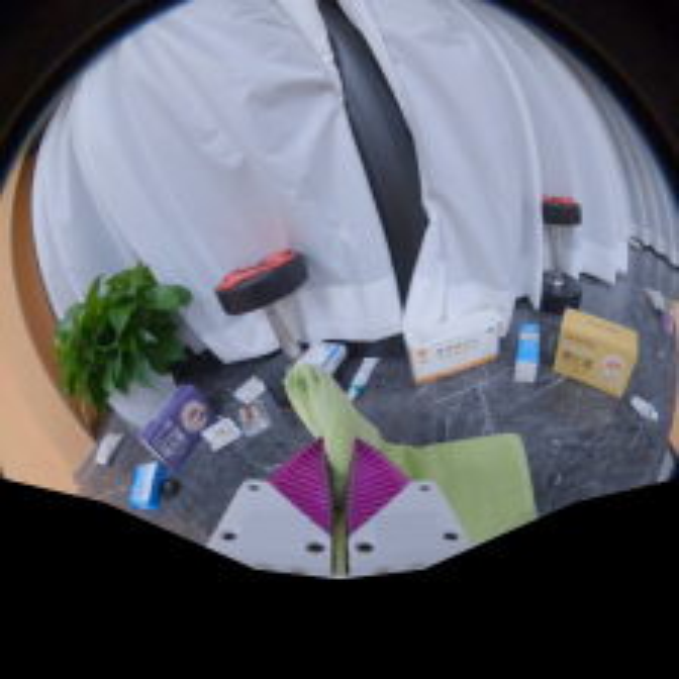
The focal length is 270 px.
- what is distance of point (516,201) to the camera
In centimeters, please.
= 31.9
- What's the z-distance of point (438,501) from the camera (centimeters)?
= 8.3
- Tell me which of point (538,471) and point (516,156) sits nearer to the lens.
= point (538,471)
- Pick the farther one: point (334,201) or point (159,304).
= point (159,304)
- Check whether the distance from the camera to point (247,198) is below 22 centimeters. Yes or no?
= no
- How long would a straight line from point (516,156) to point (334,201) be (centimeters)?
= 33.1
